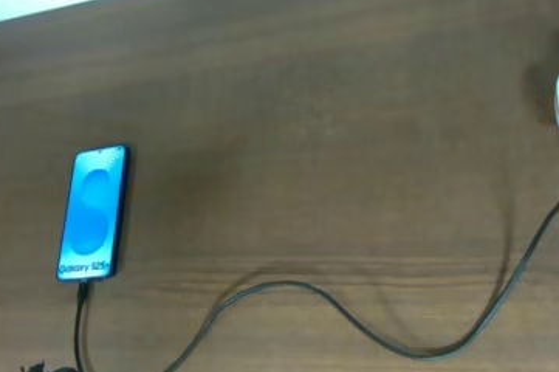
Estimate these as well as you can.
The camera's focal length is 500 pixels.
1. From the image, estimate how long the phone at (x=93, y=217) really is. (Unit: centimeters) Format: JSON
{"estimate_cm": 15.6}
